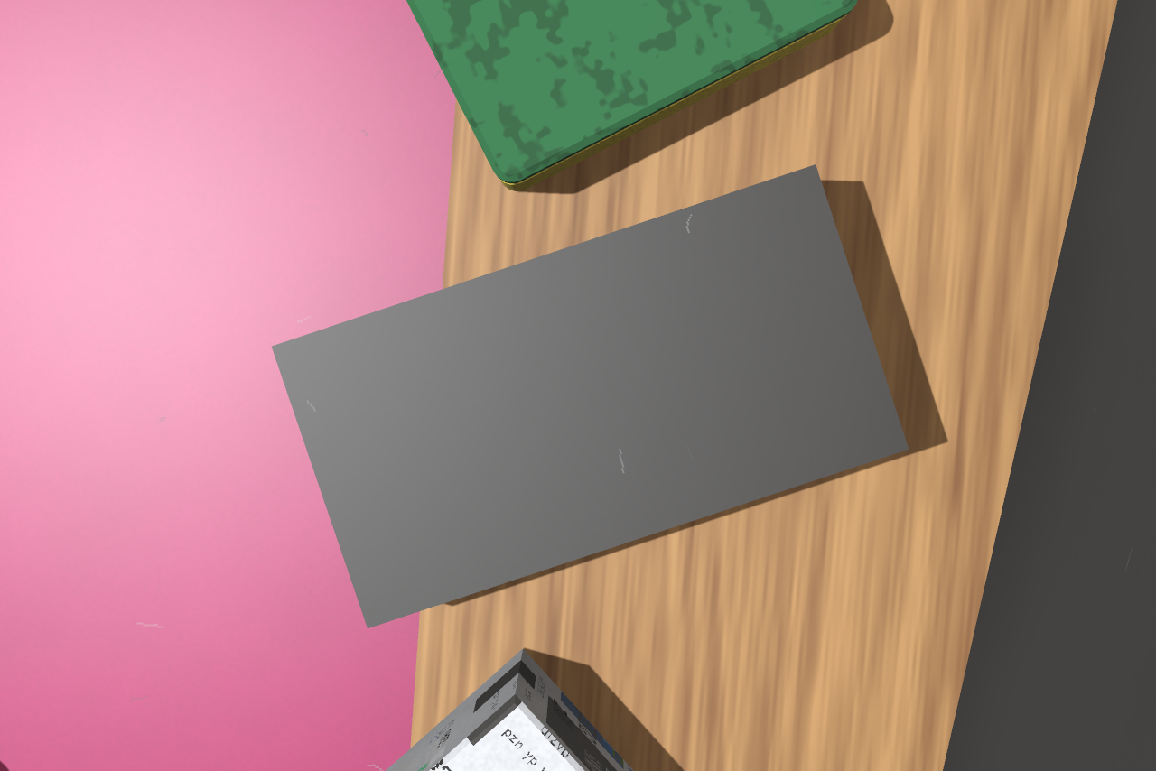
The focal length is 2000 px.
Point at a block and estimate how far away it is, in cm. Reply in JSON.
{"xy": [591, 396], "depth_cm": 27.9}
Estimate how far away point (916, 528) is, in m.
0.32
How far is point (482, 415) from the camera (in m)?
0.28
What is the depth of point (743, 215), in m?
0.28
